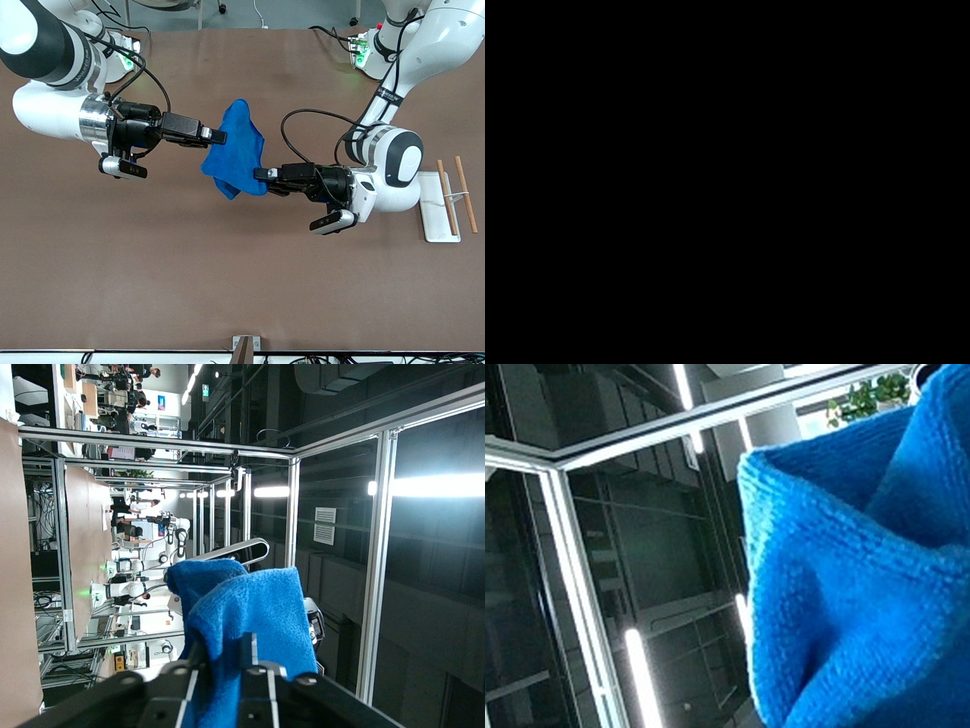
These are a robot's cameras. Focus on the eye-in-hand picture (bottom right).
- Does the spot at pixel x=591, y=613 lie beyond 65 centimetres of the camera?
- yes
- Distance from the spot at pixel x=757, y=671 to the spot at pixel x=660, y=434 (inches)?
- Estimated: 52.6 inches.
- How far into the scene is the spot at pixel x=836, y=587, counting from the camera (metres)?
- It's roughly 0.123 metres from the lens.
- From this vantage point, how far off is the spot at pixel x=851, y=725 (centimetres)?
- I'd say 12.7 centimetres.
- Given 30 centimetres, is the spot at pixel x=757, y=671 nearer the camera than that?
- yes
